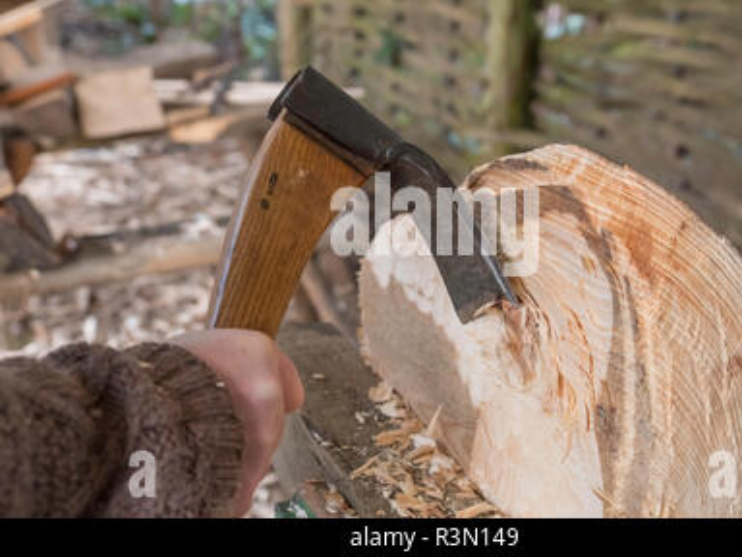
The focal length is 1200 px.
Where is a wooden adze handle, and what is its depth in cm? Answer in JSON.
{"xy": [275, 229], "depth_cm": 71.5}
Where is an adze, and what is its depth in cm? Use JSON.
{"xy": [302, 207], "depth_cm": 71.5}
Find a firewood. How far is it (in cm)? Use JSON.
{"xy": [588, 351], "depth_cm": 67.6}
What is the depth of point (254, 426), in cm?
64.4
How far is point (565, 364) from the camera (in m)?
0.695
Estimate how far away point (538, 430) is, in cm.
73.6
